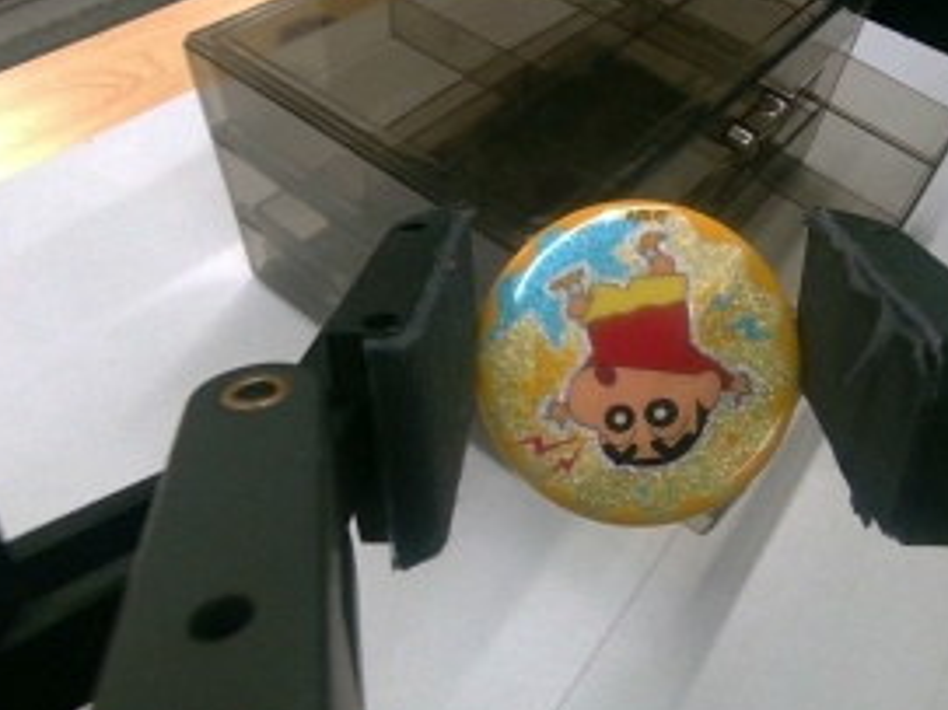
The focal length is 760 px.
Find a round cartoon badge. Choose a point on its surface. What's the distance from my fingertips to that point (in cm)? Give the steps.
Where the fingertips would meet: pixel (621, 306), depth ≈ 10.8 cm
Round cartoon badge: pixel (634, 330), depth ≈ 9.3 cm
Ahead = object depth − fingertip depth = 9.3 − 10.8 = -1.5 cm
Right of the fingertips ≈ 0.1 cm
Down from the fingertips ≈ 0.4 cm
Straight-line distance = √(ahead² + right² + down²) = √((-1.5)² + 0.1² + 0.4²) = 1.6 cm
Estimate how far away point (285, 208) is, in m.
0.240
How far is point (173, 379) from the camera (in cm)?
26.5
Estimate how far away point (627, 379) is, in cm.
9.2
